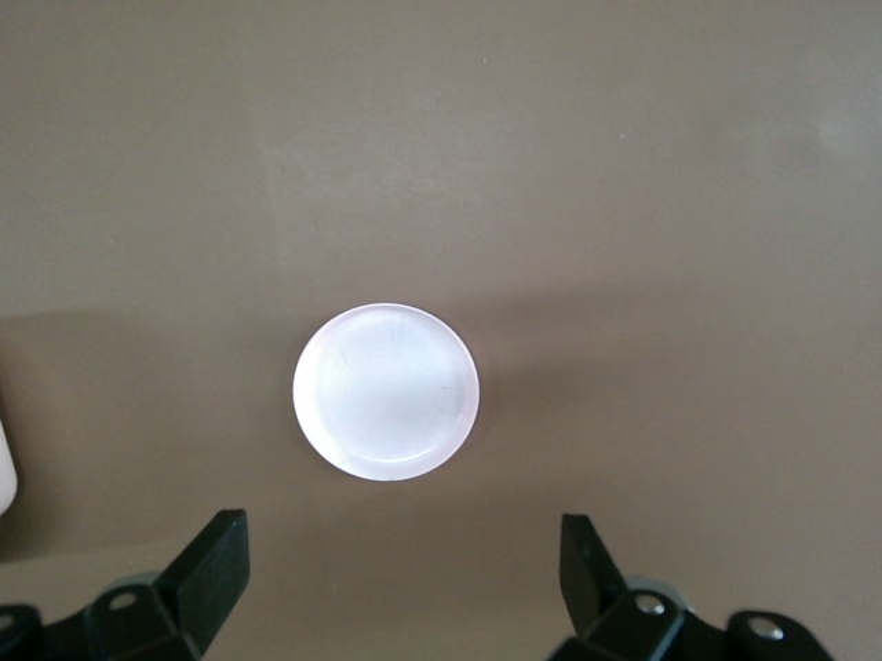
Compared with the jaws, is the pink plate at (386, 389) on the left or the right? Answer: Left
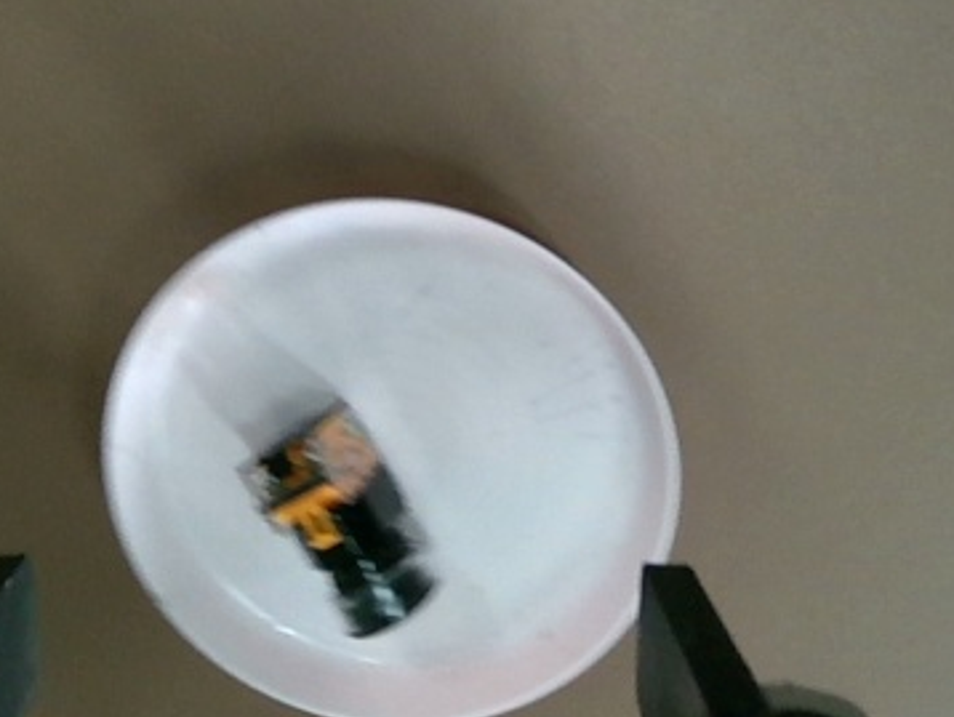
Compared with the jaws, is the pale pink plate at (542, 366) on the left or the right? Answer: Right
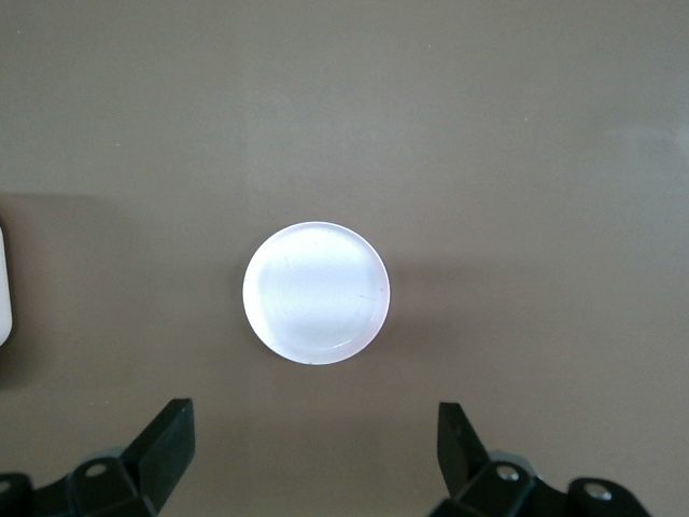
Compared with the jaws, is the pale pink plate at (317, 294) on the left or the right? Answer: Left
